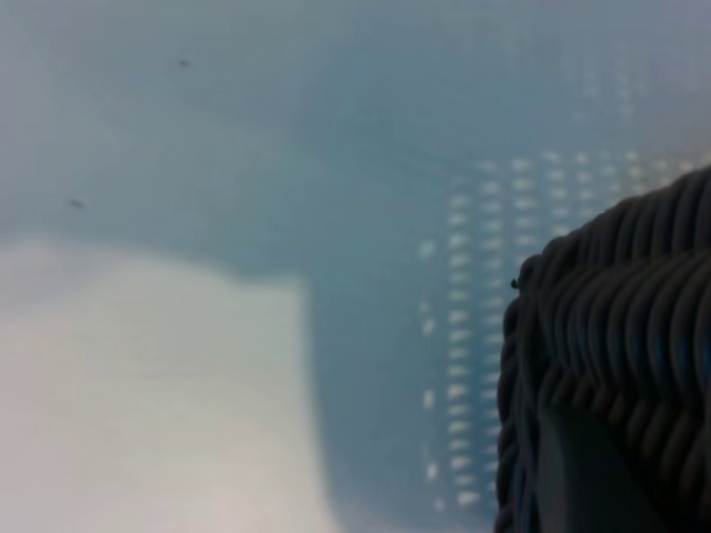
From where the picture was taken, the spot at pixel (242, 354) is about 17.1 cm away.
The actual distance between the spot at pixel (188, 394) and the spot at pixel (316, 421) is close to 4.0 cm.
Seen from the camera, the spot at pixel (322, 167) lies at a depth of 17.3 cm.
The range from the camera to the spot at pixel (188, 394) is 16.7 cm.
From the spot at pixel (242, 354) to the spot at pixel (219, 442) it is 2.7 cm.
